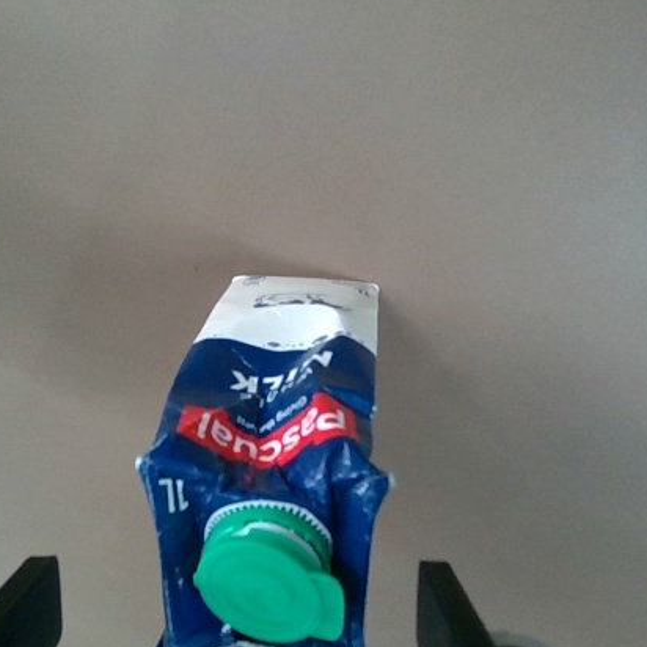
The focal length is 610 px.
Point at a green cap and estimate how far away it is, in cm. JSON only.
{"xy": [261, 578], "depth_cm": 13.3}
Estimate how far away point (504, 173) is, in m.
0.281
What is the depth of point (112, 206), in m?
0.303
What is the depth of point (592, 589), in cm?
35.7
